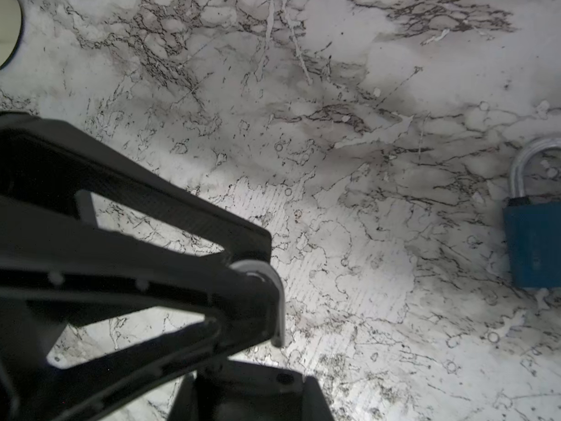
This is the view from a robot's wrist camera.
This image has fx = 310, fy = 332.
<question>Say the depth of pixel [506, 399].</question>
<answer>16.9 centimetres.</answer>
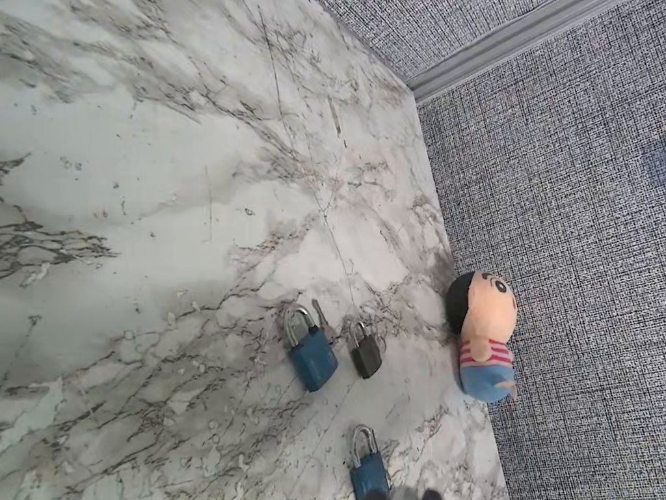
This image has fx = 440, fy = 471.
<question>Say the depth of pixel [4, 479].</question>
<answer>19.5 centimetres.</answer>
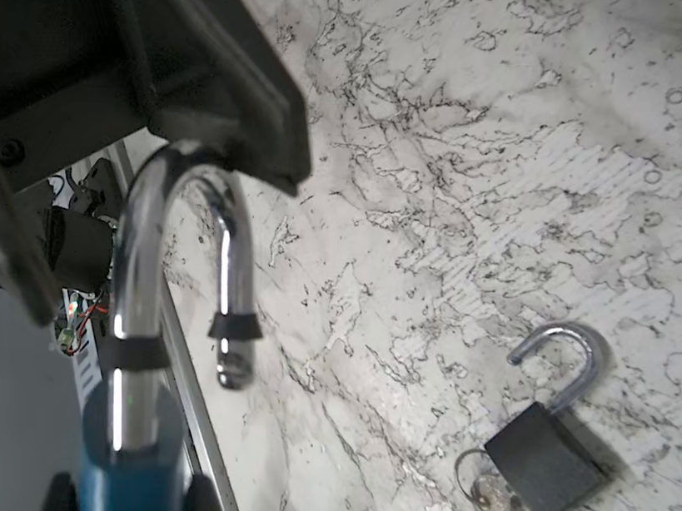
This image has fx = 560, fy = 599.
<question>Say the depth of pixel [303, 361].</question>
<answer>33.9 centimetres.</answer>
